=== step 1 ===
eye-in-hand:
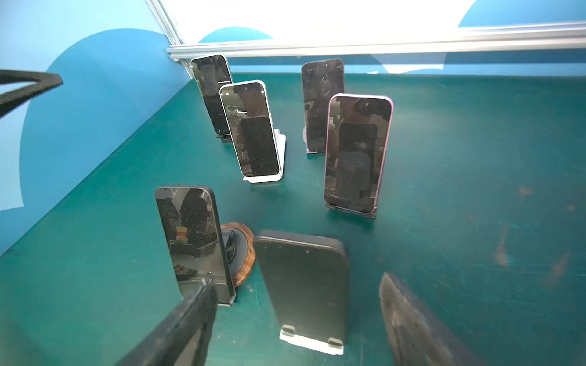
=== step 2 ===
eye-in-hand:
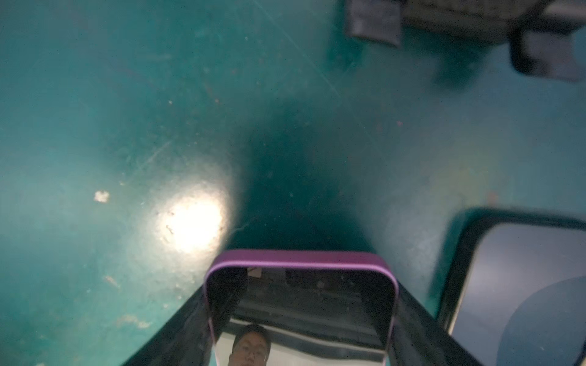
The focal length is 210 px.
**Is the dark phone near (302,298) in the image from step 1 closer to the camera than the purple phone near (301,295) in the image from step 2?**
no

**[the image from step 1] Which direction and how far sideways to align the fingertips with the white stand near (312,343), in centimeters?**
2.1 cm to the right

